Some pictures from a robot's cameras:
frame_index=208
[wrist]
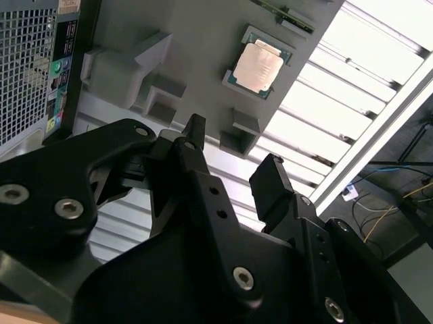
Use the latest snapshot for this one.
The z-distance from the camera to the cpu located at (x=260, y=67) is 27.9 centimeters.
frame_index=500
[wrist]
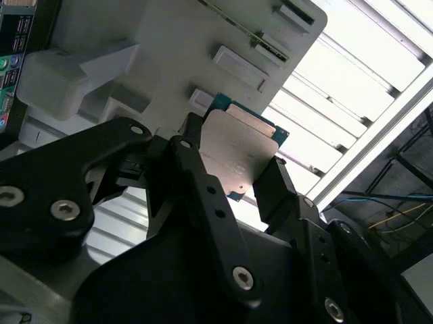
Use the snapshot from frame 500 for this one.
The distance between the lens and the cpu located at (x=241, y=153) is 14.4 centimeters.
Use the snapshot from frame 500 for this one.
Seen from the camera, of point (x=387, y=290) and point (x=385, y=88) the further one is point (x=385, y=88).
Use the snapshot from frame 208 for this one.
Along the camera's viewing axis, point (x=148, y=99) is 27.9 centimeters out.
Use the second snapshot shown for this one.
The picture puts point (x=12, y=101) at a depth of 26.8 centimeters.
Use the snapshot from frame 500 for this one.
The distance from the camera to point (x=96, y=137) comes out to 9.0 centimeters.
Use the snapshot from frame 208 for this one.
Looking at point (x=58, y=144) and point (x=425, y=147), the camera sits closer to point (x=58, y=144).
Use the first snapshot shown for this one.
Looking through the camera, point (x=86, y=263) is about 6.1 centimeters away.
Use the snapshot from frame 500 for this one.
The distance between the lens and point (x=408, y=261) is 118.1 centimeters.
